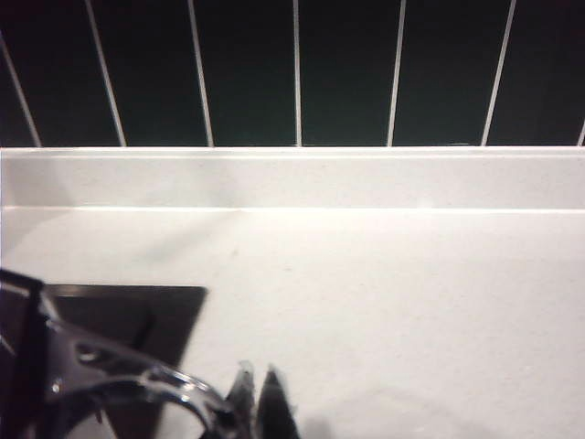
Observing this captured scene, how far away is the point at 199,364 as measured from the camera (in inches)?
9.21

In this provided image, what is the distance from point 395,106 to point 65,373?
0.314m

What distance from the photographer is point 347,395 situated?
215 millimetres

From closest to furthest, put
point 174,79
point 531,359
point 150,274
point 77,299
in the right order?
point 531,359 → point 77,299 → point 150,274 → point 174,79

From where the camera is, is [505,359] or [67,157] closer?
[505,359]

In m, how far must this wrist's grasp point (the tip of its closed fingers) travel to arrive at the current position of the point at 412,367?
0.158

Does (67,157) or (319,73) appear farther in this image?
(67,157)

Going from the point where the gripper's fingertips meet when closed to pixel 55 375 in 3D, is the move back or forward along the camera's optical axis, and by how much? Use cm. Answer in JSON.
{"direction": "back", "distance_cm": 2.4}

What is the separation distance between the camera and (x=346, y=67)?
325 mm

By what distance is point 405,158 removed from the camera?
348mm

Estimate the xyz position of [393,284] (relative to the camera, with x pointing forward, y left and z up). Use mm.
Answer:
(290, -67, -46)

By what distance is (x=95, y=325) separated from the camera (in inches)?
9.94

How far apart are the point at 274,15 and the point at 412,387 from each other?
0.267 meters

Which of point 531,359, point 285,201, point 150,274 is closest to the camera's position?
point 531,359

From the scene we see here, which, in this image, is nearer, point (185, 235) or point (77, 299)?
point (77, 299)

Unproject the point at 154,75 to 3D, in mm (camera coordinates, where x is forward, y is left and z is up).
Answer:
(336, 116, 115)

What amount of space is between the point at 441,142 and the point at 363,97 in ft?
0.254

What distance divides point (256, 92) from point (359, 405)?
244 millimetres

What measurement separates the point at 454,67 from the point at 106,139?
11.63 inches

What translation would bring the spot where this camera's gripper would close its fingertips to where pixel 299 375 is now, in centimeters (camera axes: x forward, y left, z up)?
(13.0, -1.0, -4.8)

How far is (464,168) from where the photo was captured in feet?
1.146

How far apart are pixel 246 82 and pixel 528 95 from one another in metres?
0.223

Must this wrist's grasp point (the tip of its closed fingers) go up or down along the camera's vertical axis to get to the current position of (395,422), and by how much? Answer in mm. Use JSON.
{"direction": "down", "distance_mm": 61}

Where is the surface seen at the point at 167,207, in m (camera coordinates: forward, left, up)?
(0.383, 0.120, 0.010)

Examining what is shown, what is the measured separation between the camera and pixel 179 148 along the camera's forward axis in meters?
0.364

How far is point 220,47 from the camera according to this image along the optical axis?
0.323m

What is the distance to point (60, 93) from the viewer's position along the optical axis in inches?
13.70
